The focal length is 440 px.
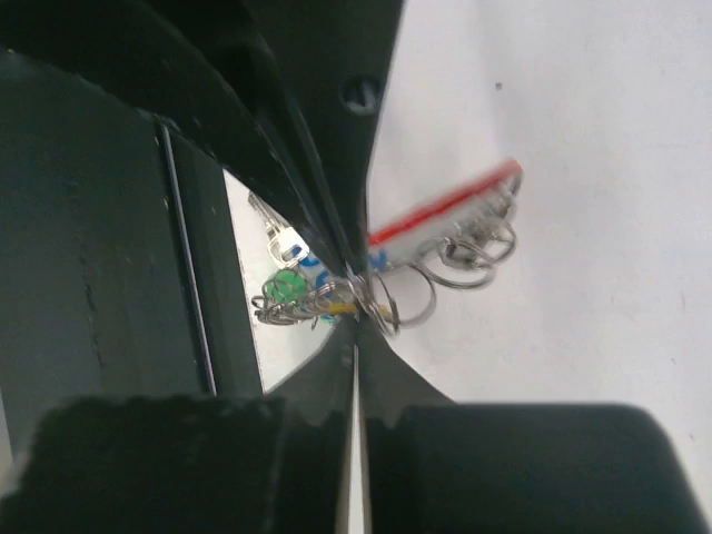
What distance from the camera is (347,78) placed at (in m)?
0.08

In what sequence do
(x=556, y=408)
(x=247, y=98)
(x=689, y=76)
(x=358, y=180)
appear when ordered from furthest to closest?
1. (x=689, y=76)
2. (x=358, y=180)
3. (x=247, y=98)
4. (x=556, y=408)

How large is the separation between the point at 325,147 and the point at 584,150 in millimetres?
232

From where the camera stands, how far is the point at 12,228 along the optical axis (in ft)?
0.89

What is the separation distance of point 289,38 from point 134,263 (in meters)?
0.24

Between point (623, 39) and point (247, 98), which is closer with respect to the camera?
point (247, 98)

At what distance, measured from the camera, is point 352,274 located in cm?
14.2

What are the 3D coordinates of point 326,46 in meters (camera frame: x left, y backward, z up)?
(0.005, -0.068, 0.036)

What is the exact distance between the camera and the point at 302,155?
0.316 ft

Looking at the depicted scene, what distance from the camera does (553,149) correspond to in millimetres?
265

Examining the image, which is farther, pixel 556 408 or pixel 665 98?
pixel 665 98

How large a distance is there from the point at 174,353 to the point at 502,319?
8.13 inches

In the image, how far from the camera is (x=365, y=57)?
7.2 centimetres

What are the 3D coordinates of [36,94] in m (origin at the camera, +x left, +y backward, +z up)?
(0.201, -0.269, 0.112)

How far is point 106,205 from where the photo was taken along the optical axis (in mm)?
270

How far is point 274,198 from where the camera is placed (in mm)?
107

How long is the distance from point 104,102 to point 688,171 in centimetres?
36.4
